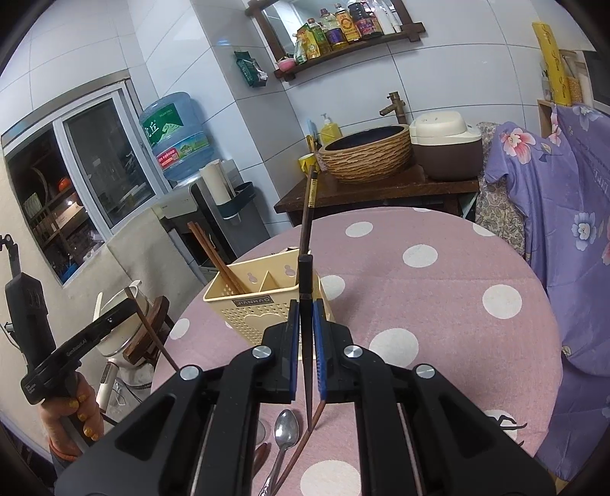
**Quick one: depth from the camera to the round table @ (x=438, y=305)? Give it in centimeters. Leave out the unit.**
31

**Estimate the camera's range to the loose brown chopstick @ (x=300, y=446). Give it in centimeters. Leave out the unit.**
21

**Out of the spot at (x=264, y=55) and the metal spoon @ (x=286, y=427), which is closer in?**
metal spoon @ (x=286, y=427)

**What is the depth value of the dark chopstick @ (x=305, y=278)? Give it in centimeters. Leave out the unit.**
12

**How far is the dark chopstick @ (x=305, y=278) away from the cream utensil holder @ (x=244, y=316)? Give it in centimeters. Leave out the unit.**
20

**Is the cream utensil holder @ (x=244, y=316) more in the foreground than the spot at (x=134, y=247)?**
yes

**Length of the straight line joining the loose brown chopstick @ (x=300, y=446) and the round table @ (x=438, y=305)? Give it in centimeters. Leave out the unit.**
28

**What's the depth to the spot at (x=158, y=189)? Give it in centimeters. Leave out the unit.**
101

